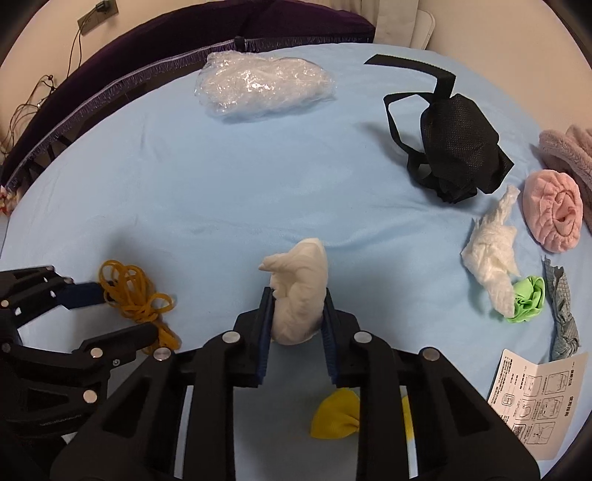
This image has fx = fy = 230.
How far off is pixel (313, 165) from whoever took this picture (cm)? 17.8 cm
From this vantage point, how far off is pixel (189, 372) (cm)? 6.4 cm
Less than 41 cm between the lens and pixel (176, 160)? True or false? true
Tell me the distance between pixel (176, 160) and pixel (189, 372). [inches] 7.9 in
